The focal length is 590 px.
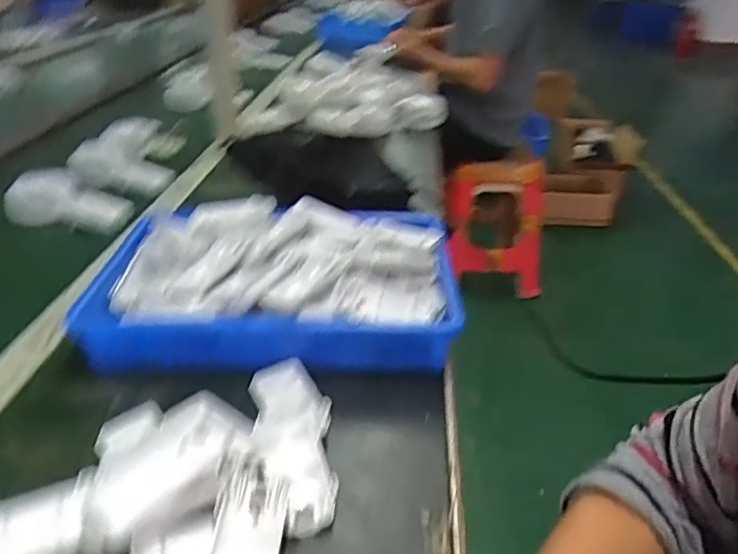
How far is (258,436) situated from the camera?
0.476 m

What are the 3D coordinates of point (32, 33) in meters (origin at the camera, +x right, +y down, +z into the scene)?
(-1.376, -0.993, 2.403)

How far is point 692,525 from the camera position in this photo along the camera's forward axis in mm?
349

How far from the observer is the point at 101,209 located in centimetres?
89.3

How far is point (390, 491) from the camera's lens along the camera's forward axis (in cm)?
47.1

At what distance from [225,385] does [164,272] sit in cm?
17.8

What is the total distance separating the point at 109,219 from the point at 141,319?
0.379 meters

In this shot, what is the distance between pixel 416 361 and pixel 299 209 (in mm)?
265

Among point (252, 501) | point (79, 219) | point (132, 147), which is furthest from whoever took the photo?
point (132, 147)

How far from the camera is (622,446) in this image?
39.2 centimetres

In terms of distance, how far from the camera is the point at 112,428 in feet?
1.556

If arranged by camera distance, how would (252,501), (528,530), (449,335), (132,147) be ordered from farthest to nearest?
1. (528,530)
2. (132,147)
3. (449,335)
4. (252,501)

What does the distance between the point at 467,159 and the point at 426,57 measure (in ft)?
1.618

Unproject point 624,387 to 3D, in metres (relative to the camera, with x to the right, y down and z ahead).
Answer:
(0.897, 0.389, 2.063)

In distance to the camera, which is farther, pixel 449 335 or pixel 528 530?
pixel 528 530

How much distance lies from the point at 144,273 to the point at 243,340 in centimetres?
17.1

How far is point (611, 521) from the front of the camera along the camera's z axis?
34.3 cm

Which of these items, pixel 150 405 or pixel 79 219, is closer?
pixel 150 405

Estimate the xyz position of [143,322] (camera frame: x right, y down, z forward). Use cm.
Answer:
(-21.5, 4.4, 56.0)

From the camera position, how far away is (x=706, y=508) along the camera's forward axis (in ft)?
1.104

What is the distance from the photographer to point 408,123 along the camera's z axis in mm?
1344

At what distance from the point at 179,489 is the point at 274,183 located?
1.887 ft
